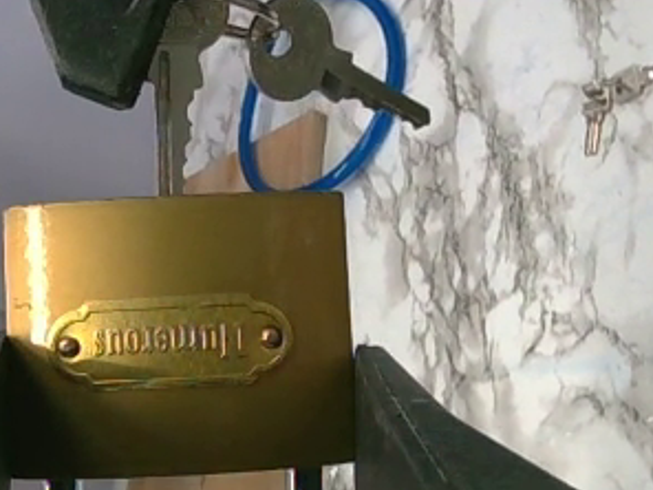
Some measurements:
Which is the more faraway one, pixel (102, 58) or pixel (557, 263)? Answer in a sentence.
Of the pair pixel (102, 58) and pixel (557, 263), the one farther out is pixel (557, 263).
ok so pixel (118, 124) and pixel (349, 484), which one is further away from the camera in this shot
Answer in a sentence.
Between pixel (118, 124) and pixel (349, 484), the greater distance from the camera belongs to pixel (118, 124).
depth of pixel (508, 243)
In centimetres, please. Answer in a sentence.
The distance between the lens and pixel (508, 243) is 52.5 centimeters.
Work out how far pixel (345, 140) is from the camera's viewpoint. In centimetres, please. Answer in a sentence.
Pixel (345, 140) is at a depth of 68.1 centimeters.
Tell me the distance between the camera and pixel (245, 385). In centimetres, please. Answer in a sentence.
Looking through the camera, pixel (245, 385) is about 13.7 centimeters away.
